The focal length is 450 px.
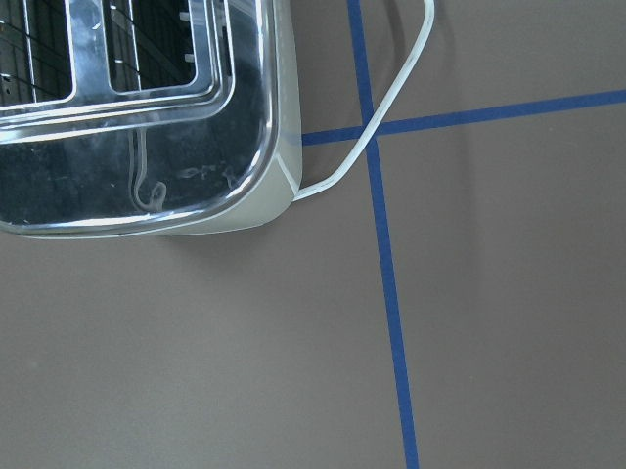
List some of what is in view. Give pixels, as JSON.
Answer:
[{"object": "white cable", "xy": [386, 103]}]

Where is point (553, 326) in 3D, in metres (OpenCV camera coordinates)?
(0.190, 0.072, 0.358)

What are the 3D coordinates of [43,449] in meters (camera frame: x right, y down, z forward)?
(-0.227, 0.180, 0.380)

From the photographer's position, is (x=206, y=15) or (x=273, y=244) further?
(x=273, y=244)

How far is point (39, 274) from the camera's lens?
0.378 metres

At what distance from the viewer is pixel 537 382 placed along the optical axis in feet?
1.180

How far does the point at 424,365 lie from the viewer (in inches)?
14.33

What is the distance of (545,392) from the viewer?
0.360 meters

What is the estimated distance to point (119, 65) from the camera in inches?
8.05

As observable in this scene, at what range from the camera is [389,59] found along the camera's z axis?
361mm

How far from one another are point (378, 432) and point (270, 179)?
0.247 meters

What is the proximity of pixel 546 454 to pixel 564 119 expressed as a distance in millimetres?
266

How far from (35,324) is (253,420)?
19.9 centimetres

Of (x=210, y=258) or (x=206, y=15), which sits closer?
(x=206, y=15)

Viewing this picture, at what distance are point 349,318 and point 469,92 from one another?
203 millimetres

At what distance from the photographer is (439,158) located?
360 mm

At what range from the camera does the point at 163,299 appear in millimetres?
373
